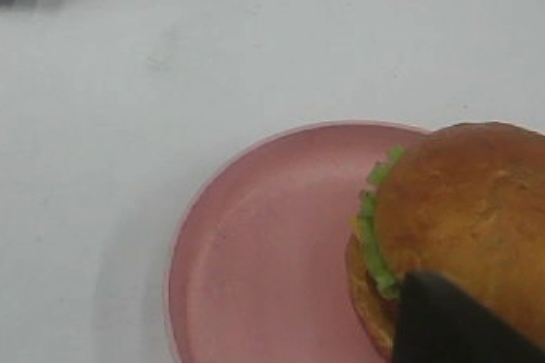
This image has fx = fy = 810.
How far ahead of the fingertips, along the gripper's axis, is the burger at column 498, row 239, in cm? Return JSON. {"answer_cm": 14.5}
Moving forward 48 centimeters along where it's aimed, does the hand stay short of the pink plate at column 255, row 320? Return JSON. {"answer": false}
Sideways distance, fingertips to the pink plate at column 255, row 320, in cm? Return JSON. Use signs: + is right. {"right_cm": 4.2}
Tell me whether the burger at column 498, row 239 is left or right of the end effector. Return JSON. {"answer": "right"}
